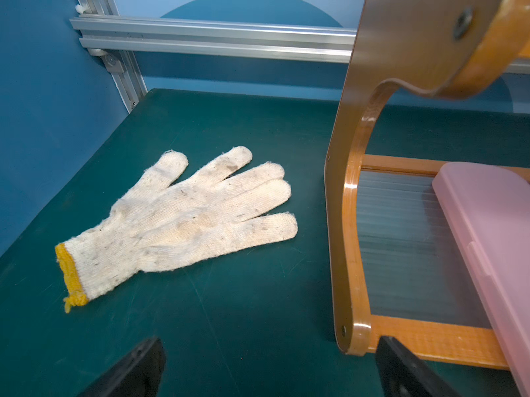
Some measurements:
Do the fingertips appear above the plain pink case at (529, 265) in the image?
No
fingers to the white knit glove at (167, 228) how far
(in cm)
Around 13.5cm
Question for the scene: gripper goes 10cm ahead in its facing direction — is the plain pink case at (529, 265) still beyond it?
No
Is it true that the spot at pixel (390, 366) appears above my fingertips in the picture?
No
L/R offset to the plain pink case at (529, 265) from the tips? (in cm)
16.5cm to the right
